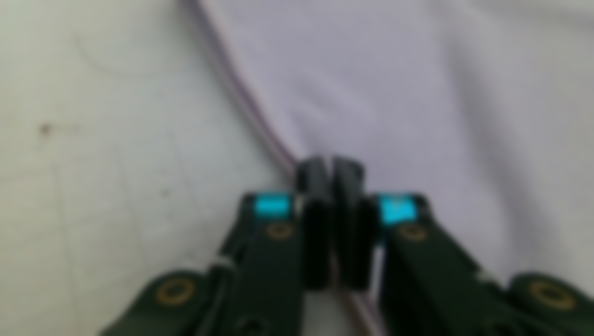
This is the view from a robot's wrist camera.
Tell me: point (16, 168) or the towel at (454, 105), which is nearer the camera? point (16, 168)
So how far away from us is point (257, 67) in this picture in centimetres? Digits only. 14.6
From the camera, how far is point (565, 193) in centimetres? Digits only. 13.8
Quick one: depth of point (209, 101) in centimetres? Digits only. 13.1
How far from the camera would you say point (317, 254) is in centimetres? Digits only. 7.4
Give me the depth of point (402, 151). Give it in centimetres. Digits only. 13.4
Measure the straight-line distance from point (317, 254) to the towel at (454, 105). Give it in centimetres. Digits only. 12.2
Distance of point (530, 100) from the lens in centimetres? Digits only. 16.7
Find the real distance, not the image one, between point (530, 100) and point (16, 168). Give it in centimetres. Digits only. 23.8
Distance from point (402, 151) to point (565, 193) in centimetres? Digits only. 7.8
